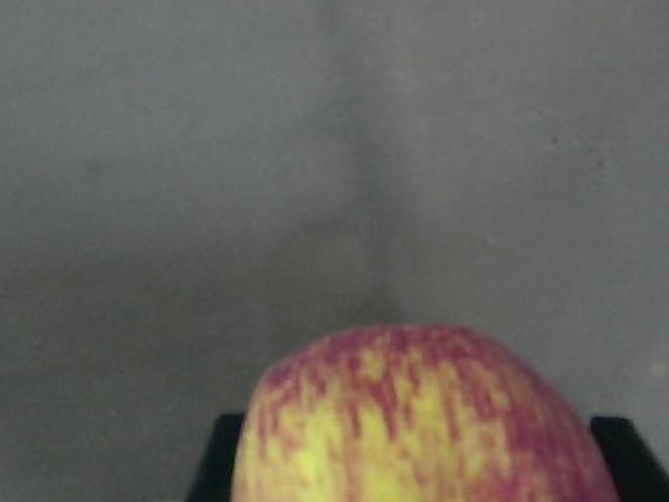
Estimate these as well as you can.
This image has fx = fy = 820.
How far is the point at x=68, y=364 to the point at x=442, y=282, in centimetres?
7.2
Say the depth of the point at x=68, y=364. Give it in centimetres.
15.8
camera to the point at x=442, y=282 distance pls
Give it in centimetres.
15.2
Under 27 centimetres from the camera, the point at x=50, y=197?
Yes.
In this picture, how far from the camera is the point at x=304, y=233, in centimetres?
15.0
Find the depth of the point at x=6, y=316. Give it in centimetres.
15.5
